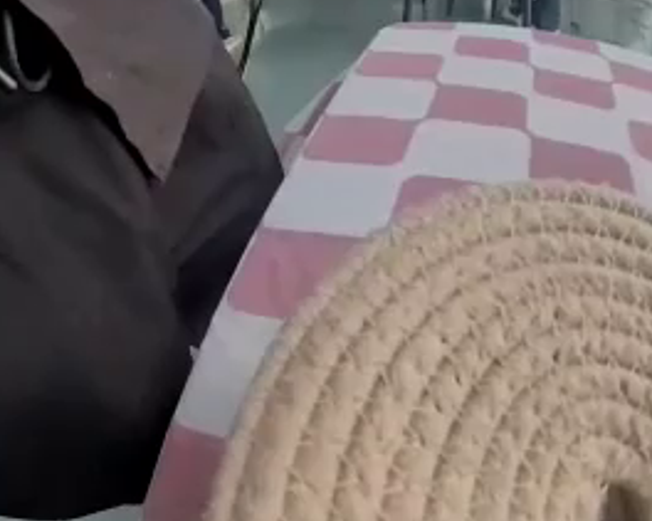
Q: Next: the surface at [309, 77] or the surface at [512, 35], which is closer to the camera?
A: the surface at [512, 35]
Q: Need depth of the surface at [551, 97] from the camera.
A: roughly 29.1 centimeters
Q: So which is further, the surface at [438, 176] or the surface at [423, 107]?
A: the surface at [423, 107]
